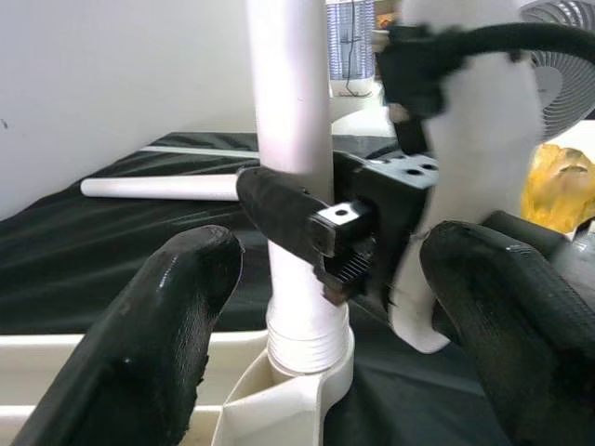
Q: From where the camera stands, is the spot at pixel <265, 74> or the spot at pixel <551, 303> closer?
[1] the spot at pixel <265, 74> [2] the spot at pixel <551, 303>
A: 2
Q: Could you estimate how far the spot at pixel <453, 59> is from the camera?
[1] 4.8 cm [2] 10.3 cm
A: 2
Q: the depth at the spot at pixel <392, 289>?
[1] 20.9 cm [2] 13.6 cm
A: 2
Q: Let me know the depth of the spot at pixel <8, 120>.
[1] 29.5 cm [2] 51.5 cm
A: 2
